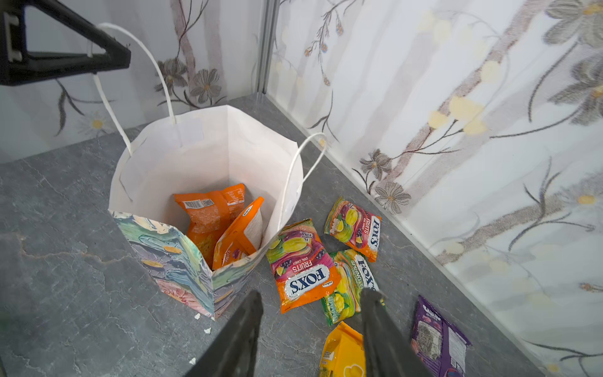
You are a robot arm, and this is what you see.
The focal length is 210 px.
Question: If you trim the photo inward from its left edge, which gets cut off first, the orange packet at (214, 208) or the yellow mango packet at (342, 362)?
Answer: the orange packet

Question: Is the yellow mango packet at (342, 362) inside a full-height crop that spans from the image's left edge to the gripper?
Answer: no

